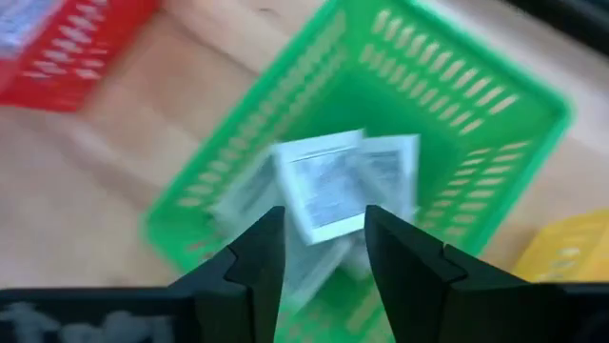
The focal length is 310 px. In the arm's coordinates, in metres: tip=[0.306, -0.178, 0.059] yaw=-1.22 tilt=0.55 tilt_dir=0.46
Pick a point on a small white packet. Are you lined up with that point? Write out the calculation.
Small white packet: pixel (322, 186)
Spot straight below the gripper: (330, 224)
Error right in the picture ≈ -0.004 m
Error up in the picture ≈ 0.018 m
Picture right, in the arm's axes = (cos(yaw), sin(yaw)) = (cos(-1.22), sin(-1.22)) = (0.344, -0.939)
Picture up, in the arm's axes = (-sin(yaw), cos(yaw)) = (0.939, 0.344)
Move = error right · picture right + error up · picture up = -0.004 · (0.344, -0.939) + 0.018 · (0.939, 0.344) = (0.016, 0.010) m
New position = tip + move = (0.306, -0.178) + (0.016, 0.010) = (0.322, -0.168) m
Length of the move = √(0.016² + 0.010²) = 0.019 m
Lined up (within 0.02 m)? 0.019 < 0.02, so yes
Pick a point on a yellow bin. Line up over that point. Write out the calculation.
Yellow bin: pixel (565, 256)
Spot straight below the gripper: (330, 224)
Error right in the picture ≈ 0.102 m
Error up in the picture ≈ -0.014 m
Picture right, in the arm's axes = (cos(yaw), sin(yaw)) = (cos(-1.22), sin(-1.22)) = (0.344, -0.939)
Picture up, in the arm's axes = (-sin(yaw), cos(yaw)) = (0.939, 0.344)
Move = error right · picture right + error up · picture up = 0.102 · (0.344, -0.939) + (-0.014) · (0.939, 0.344) = (0.022, -0.101) m
New position = tip + move = (0.306, -0.178) + (0.022, -0.101) = (0.328, -0.279) m
Length of the move = √(0.022² + (-0.101)²) = 0.103 m
Lined up already (within 0.02 m)? 0.103 ≥ 0.02, so no
